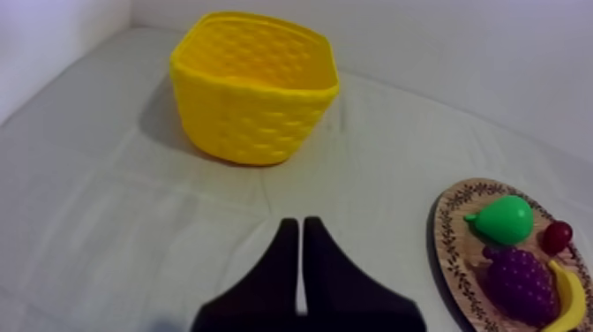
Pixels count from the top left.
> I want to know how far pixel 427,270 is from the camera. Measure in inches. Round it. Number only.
14
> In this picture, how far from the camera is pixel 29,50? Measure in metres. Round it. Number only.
0.37
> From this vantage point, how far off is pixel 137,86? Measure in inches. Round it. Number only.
19
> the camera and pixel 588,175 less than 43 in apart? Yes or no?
Yes
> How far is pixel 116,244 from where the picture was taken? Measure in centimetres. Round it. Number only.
29
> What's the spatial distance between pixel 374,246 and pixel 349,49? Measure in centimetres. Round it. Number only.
44
